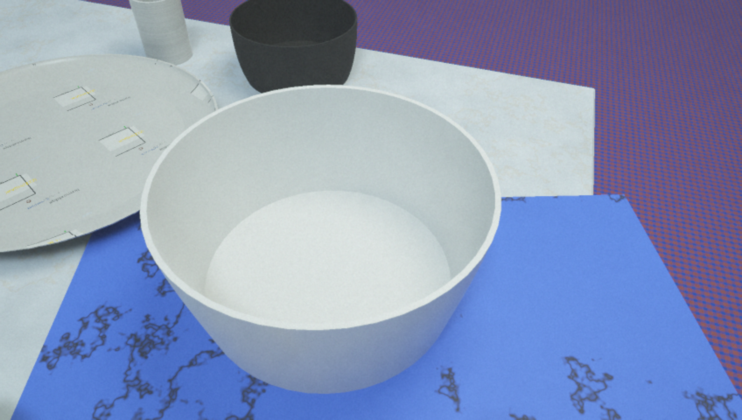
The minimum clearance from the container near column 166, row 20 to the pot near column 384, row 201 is 23 centimeters.
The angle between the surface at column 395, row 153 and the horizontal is 80°.
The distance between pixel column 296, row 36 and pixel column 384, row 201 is 27 centimeters.
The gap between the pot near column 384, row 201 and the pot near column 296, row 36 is 12 centimeters.
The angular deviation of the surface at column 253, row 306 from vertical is 90°.
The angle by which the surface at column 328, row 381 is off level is 79°.
